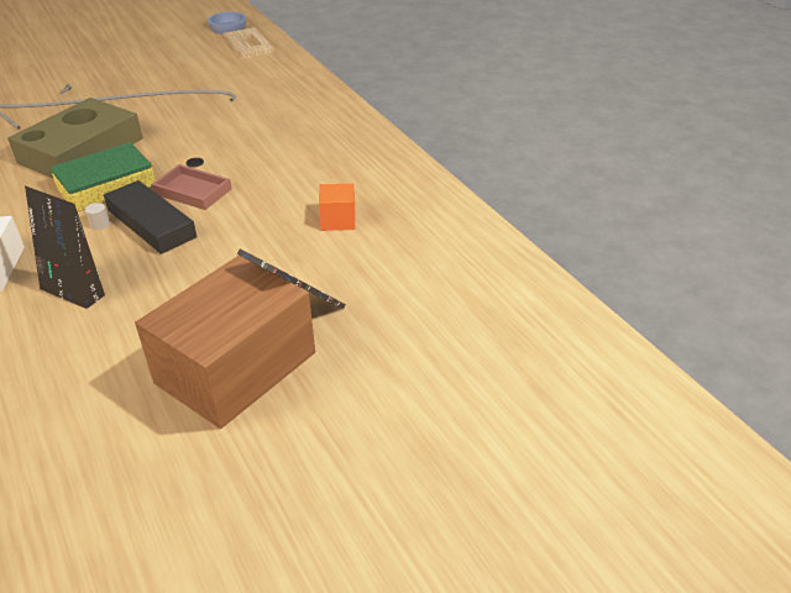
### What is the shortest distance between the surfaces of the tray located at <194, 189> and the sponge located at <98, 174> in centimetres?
0.9 cm

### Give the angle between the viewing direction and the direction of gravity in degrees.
50°

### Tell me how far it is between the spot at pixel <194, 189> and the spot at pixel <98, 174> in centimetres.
9.9 cm

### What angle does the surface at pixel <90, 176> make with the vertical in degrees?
89°

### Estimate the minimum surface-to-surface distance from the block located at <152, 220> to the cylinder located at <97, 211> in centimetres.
0.8 cm

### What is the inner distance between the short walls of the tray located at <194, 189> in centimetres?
6.3 cm

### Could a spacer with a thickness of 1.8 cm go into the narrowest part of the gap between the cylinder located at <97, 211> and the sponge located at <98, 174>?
Yes

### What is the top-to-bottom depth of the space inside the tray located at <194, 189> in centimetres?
0.9 cm

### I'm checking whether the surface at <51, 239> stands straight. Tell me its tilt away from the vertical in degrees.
13°

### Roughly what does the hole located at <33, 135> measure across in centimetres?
2.5 cm

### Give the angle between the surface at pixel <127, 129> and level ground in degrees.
90°

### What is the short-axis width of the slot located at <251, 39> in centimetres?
1.6 cm

